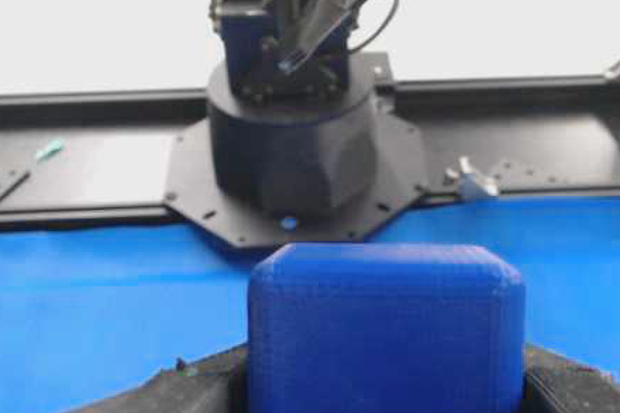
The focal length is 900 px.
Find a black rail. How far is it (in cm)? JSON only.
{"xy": [64, 120], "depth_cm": 76.6}
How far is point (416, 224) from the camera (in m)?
0.654
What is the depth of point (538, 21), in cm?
90.8
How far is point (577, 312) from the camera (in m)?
0.609
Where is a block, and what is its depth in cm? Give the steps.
Position in the image: (383, 381)
Edge pixels: (248, 379), (522, 382)
Span in pixels = sqrt((522 - 248)^2 + (382 - 379)^2) = 274 px
Real span ≈ 4.3 cm
Depth = focal length * real span / span in pixels = 900 * 4.3 / 274 = 14.1 cm
